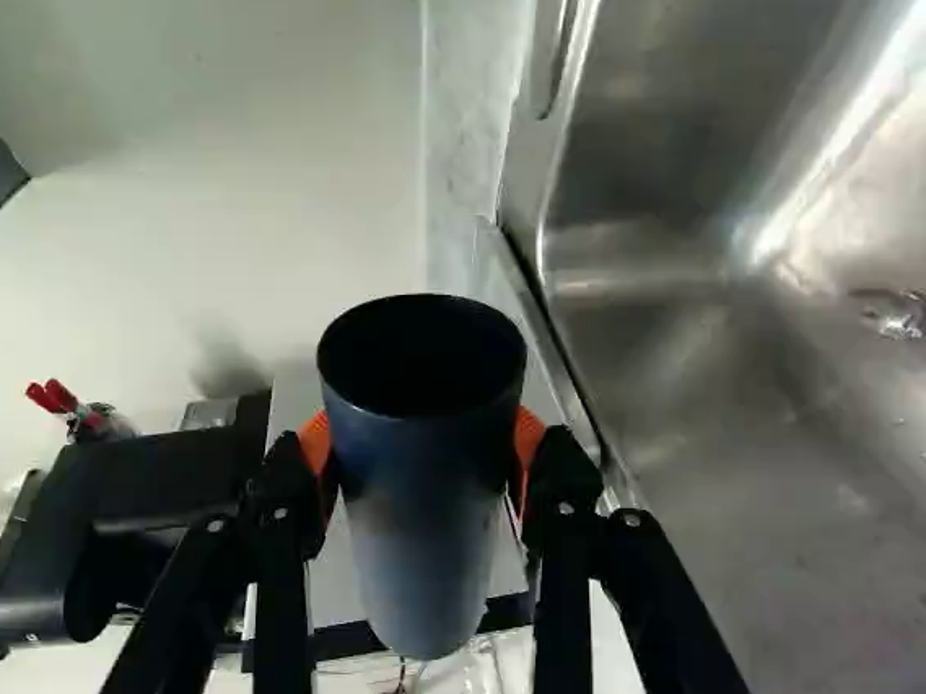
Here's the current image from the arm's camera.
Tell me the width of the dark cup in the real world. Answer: About 5.3 centimeters.
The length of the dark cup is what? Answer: About 15.1 centimeters.
